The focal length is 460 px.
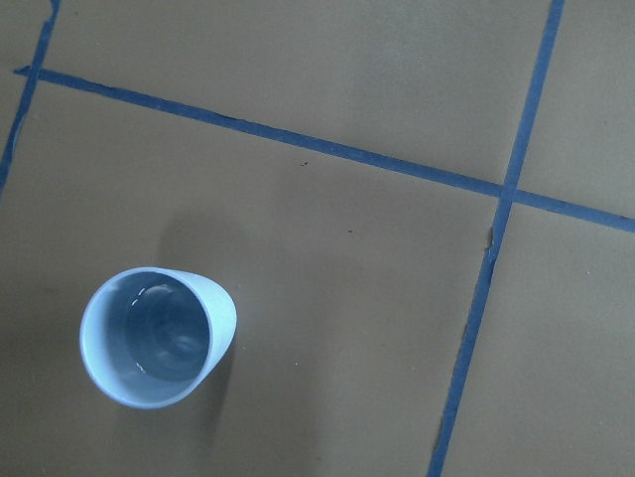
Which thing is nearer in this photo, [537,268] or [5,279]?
[537,268]

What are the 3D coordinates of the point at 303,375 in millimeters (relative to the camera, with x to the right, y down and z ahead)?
(-12, 108, 358)

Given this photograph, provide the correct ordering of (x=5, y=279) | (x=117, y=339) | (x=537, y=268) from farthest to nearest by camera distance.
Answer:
(x=5, y=279) > (x=537, y=268) > (x=117, y=339)

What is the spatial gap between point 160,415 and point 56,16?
342mm

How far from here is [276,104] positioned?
37.0 cm

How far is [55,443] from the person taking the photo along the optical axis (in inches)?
14.39

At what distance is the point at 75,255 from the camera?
373mm

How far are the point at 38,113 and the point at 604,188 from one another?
45.9cm

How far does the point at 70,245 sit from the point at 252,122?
0.179m

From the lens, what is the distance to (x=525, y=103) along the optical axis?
358 mm

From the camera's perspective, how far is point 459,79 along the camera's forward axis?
0.362 m

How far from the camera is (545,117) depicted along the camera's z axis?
356mm

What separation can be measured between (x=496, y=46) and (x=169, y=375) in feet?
1.136

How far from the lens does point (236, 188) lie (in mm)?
368

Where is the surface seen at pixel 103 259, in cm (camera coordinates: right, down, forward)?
(-17.4, 1.9, 37.1)

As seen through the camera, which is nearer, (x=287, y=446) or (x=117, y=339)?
(x=117, y=339)

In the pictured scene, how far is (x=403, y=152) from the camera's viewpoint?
362 millimetres

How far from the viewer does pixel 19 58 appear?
1.265ft

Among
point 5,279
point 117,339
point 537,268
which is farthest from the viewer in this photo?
point 5,279

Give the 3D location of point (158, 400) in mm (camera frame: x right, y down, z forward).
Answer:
(-92, 93, 262)

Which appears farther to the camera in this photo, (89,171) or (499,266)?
(89,171)

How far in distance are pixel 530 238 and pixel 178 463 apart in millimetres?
325

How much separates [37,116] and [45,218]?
0.085m
